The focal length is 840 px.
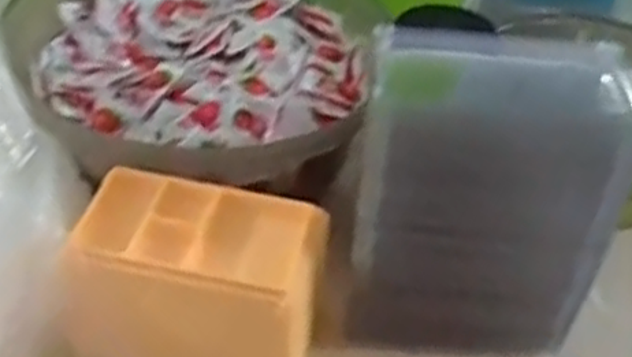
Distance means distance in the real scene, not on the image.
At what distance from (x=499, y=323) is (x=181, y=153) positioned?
0.229m

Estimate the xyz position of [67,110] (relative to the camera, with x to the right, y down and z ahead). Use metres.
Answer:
(-0.183, -0.051, 0.625)

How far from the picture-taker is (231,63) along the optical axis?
69.3 cm

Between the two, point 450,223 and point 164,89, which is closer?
point 450,223

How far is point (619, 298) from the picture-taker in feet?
1.934

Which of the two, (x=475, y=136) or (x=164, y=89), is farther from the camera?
(x=164, y=89)

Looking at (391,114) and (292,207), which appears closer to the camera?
(391,114)

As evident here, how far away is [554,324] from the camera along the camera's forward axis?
1.718 feet

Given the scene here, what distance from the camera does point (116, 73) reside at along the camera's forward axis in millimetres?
670

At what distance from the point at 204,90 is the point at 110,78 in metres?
0.082

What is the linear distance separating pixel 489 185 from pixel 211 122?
23.1 centimetres

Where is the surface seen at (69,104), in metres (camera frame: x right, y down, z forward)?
(-0.183, -0.055, 0.626)

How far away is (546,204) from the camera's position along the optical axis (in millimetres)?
452

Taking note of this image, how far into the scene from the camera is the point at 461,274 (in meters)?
0.495

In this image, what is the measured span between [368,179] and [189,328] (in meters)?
0.131

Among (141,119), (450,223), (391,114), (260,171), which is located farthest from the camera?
(141,119)

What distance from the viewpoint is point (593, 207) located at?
46.4 cm

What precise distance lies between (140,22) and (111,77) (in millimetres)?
63

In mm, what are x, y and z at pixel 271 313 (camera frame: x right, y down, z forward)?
(-24, 73, 455)

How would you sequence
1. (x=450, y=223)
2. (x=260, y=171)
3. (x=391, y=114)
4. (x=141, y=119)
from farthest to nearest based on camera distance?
(x=141, y=119), (x=260, y=171), (x=450, y=223), (x=391, y=114)

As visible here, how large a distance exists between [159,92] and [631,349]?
1.284 ft

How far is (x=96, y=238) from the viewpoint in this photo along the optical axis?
47.7cm

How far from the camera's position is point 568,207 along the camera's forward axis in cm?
46.2
